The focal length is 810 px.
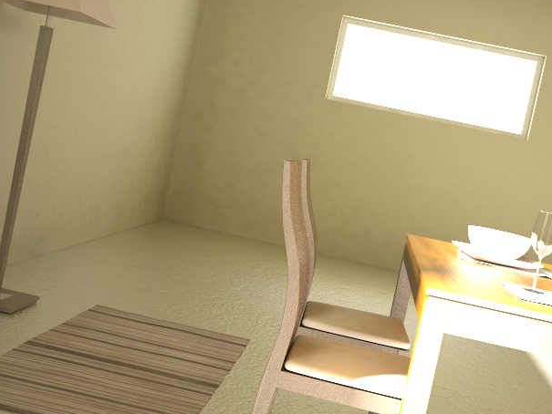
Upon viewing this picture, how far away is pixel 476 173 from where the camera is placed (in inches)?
309

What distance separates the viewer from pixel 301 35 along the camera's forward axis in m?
7.99

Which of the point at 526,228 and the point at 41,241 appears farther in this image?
the point at 526,228

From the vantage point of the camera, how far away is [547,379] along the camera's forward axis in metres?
4.72

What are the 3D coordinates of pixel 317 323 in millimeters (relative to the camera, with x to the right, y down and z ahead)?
(145, 408, 2846)

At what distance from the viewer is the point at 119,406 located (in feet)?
9.80

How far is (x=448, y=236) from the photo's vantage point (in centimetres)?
793

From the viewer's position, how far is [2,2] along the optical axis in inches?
161

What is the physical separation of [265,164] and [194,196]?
0.79 metres

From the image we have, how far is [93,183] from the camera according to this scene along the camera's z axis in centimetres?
601

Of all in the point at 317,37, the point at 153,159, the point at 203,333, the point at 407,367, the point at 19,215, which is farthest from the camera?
the point at 317,37

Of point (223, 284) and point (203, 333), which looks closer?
point (203, 333)

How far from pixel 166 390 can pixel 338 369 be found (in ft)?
3.87

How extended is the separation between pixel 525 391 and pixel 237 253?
3270 millimetres

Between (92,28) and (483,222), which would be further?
(483,222)

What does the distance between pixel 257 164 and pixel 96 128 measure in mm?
2560

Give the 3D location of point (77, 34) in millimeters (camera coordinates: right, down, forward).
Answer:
(-1239, -1080, 5101)

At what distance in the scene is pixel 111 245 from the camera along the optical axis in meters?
6.24

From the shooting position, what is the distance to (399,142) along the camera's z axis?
7.94 metres

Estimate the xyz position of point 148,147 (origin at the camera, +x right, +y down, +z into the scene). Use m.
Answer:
(-1.12, -0.53, 7.20)

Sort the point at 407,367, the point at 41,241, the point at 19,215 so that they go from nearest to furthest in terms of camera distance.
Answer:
the point at 407,367, the point at 19,215, the point at 41,241

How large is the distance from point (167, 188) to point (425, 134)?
263cm

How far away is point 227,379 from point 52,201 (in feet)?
7.54
